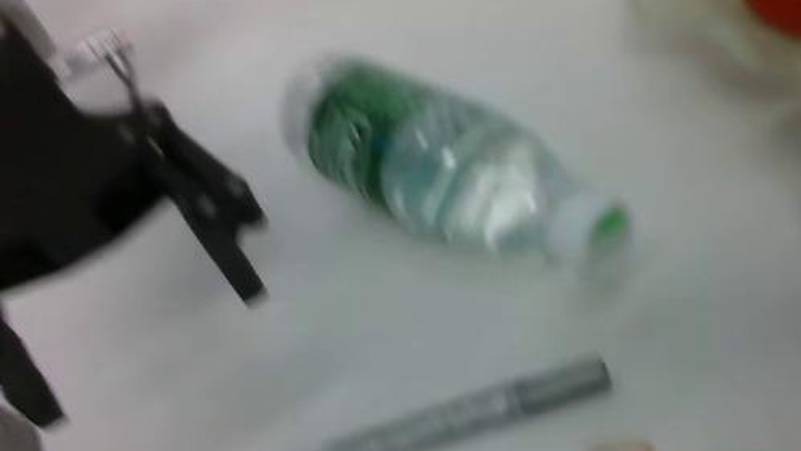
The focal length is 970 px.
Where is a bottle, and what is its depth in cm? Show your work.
Position in the image: (435, 158)
Opposite edges: (429, 237), (480, 105)
Size in the image = √((480 − 429)² + (237 − 105)²) = 142 px
Physical size ≈ 5.7 cm
Distance from the camera = focal length × physical size / size in the image = 970 × 5.7 / 142 = 38.9 cm
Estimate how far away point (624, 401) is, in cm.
35.3
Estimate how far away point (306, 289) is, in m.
0.44
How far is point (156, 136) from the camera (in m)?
0.31
